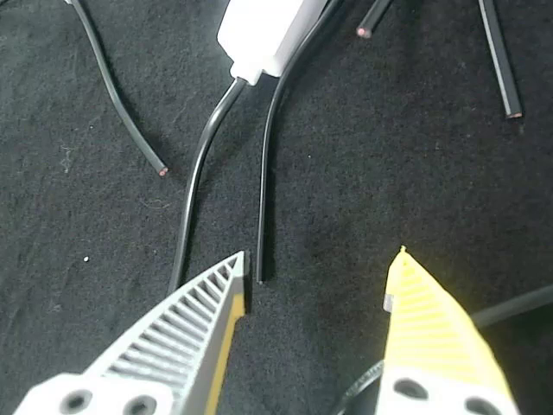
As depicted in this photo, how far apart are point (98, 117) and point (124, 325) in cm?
9.8

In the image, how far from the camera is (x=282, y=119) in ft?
0.51

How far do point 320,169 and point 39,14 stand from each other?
0.604ft

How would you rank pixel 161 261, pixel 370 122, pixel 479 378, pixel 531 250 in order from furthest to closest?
pixel 161 261 → pixel 370 122 → pixel 531 250 → pixel 479 378

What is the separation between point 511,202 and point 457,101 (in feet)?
0.12

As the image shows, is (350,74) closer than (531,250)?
No

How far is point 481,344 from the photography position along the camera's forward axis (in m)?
0.09

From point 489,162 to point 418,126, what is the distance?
25 millimetres

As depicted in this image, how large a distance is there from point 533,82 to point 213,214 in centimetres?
12.2

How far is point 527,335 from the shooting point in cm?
11.8

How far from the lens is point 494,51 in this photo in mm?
132

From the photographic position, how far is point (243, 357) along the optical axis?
0.481 feet

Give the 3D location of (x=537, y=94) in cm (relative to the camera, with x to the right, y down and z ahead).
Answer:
(8.8, -3.5, 12.8)

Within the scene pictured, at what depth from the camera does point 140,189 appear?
175mm

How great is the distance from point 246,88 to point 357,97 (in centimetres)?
4.6

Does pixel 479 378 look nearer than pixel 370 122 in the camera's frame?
Yes

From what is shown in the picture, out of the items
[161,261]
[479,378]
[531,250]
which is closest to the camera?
[479,378]

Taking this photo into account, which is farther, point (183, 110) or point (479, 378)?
point (183, 110)

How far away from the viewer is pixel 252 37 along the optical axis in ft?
0.48

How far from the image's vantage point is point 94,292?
0.571 feet

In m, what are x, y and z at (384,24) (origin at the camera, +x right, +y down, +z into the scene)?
(0.044, -0.067, 0.148)

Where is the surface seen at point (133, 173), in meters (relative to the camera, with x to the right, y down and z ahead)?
(-0.060, -0.013, 0.177)

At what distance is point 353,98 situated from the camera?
14.8 centimetres
